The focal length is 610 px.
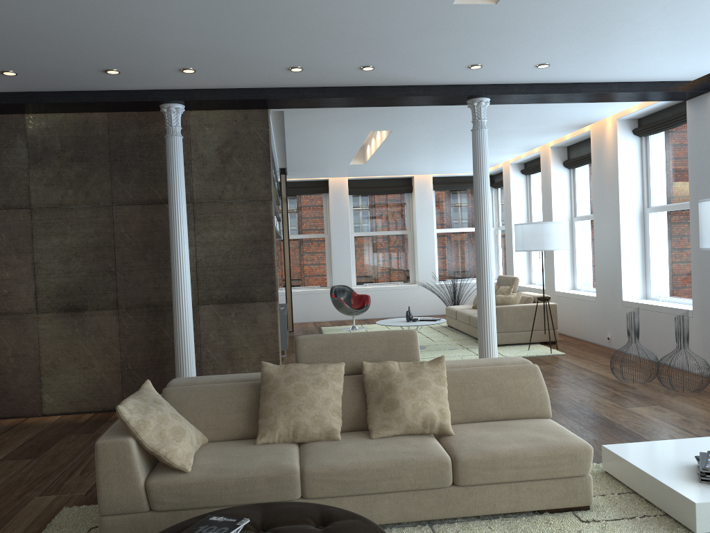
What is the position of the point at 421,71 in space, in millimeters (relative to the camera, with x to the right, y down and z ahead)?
(575, -1694, 5337)

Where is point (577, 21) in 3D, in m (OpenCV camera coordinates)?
(1.56, -1.71, 4.29)

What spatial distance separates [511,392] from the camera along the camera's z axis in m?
3.81

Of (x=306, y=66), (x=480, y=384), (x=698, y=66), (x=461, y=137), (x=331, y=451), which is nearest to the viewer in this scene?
(x=331, y=451)

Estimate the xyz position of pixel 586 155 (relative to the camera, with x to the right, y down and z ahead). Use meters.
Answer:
(3.44, -1.65, 9.16)

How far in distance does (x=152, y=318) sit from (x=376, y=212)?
798 cm

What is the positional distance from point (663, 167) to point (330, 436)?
6.05 meters

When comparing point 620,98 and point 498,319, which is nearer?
point 620,98

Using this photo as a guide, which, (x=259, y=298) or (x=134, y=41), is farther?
(x=259, y=298)

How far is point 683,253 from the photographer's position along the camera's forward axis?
718 cm

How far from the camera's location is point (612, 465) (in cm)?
372

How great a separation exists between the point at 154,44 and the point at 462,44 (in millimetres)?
2273

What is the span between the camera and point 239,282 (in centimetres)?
609

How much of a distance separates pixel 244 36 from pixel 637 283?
602cm

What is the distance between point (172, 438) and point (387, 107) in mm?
4547

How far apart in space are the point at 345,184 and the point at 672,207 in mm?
6979

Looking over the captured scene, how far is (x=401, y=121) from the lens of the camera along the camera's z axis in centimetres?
743

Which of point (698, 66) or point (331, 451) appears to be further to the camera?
point (698, 66)

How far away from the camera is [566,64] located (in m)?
5.32

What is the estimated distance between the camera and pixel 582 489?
328 cm

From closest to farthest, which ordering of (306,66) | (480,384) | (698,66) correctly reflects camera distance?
1. (480,384)
2. (306,66)
3. (698,66)

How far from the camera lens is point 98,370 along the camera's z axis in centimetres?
597

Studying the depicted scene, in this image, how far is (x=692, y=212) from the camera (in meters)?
6.48
